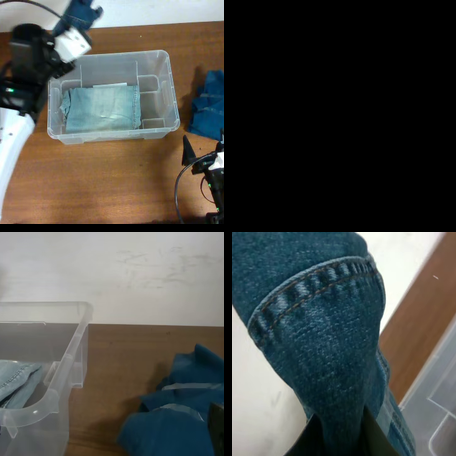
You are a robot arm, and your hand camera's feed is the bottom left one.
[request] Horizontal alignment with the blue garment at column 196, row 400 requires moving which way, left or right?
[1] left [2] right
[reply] 2
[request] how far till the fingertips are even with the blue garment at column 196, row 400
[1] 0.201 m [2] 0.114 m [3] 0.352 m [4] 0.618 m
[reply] 2
